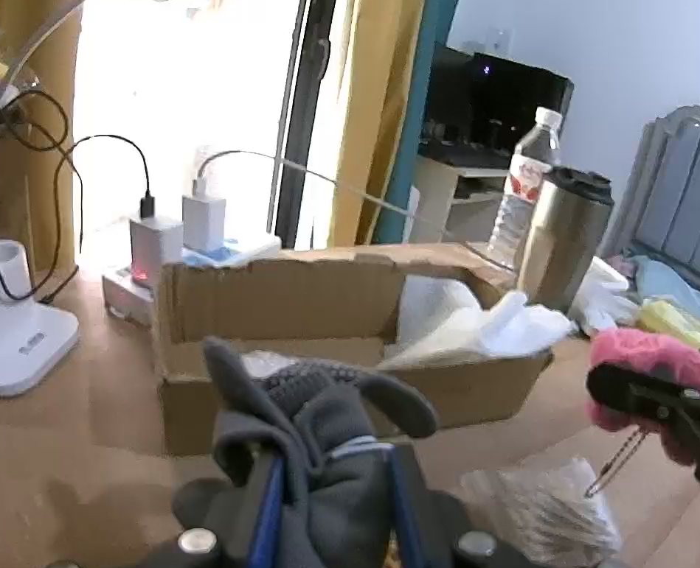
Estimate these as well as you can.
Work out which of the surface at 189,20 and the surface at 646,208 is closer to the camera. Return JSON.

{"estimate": "surface at 189,20"}

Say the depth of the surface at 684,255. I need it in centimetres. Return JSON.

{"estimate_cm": 177.3}

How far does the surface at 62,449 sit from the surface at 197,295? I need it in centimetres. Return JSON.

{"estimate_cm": 14.5}

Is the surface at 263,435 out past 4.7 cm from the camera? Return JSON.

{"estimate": true}

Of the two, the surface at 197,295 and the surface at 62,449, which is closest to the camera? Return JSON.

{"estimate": "surface at 62,449"}

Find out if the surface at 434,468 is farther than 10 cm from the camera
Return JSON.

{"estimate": true}

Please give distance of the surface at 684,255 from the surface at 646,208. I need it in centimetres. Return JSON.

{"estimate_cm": 30.7}

